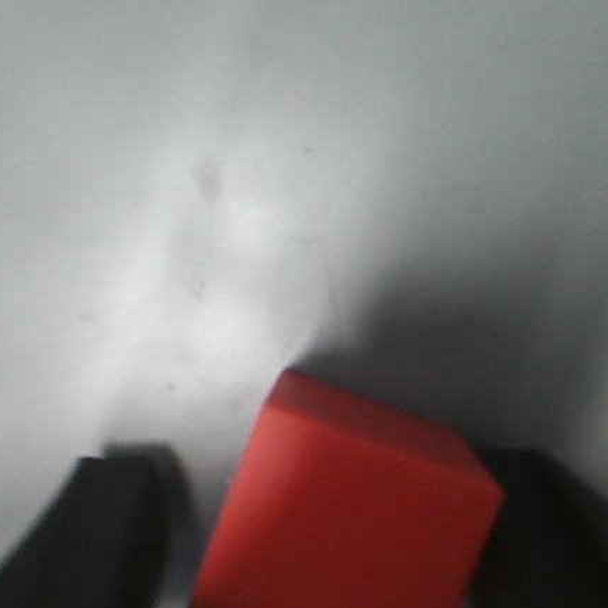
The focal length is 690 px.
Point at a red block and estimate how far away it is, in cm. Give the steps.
Pixel: (360, 509)
Opposite edges: (226, 498), (466, 591)
Apparent span = √((466 - 226)² + (591 - 498)²) = 257 px
Actual span ≈ 3.3 cm
Depth = focal length × actual span / apparent span = 690 × 3.3 / 257 = 8.9 cm
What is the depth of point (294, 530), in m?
0.090
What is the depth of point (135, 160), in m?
0.124
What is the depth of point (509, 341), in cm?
12.3
